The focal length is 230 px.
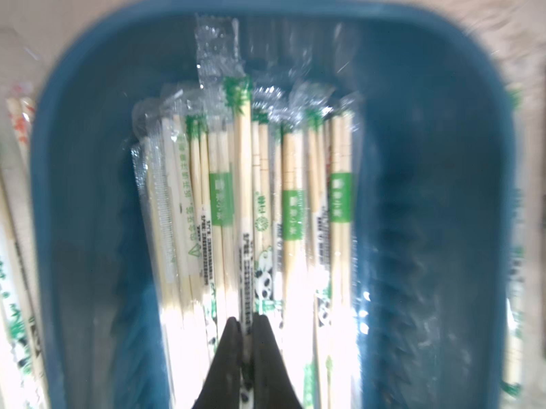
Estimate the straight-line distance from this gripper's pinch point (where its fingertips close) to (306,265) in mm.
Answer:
50

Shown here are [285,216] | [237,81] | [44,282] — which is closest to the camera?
[44,282]

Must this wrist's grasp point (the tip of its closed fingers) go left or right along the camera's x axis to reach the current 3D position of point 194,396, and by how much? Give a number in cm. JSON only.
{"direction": "left", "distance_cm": 3.3}

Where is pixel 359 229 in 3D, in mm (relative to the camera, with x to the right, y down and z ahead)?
(52, 14, 147)

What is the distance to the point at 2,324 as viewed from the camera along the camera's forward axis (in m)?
0.115

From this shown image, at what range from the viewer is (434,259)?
12.1 centimetres

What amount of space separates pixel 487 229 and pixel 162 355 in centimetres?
16.6

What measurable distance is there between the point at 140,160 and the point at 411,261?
0.489ft

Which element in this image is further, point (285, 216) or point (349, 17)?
point (285, 216)

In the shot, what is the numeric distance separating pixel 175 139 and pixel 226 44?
45 mm

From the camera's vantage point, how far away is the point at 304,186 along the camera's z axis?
126 millimetres

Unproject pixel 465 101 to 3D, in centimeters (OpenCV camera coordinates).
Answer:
(6.6, -3.4, 8.6)

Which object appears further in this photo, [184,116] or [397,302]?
[397,302]

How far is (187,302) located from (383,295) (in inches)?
4.63

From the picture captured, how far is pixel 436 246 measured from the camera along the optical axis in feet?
0.390

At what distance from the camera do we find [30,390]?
12.1 centimetres

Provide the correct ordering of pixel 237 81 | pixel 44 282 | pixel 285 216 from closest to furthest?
1. pixel 44 282
2. pixel 237 81
3. pixel 285 216

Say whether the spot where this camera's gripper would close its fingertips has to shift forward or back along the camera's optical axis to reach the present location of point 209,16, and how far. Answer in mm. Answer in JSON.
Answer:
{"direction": "back", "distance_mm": 27}

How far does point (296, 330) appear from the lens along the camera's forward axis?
0.437ft

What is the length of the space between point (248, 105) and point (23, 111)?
12.1cm

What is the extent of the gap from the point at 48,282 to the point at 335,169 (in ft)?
0.418

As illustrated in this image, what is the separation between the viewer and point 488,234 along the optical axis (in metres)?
0.099

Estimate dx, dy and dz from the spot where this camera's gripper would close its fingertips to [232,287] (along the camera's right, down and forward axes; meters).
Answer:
(-0.012, -0.008, 0.023)

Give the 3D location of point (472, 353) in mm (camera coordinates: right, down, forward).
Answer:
(85, 60, 109)

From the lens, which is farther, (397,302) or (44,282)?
(397,302)

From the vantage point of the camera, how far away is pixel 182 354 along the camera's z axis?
0.117 metres

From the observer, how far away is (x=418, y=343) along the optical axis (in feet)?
0.435
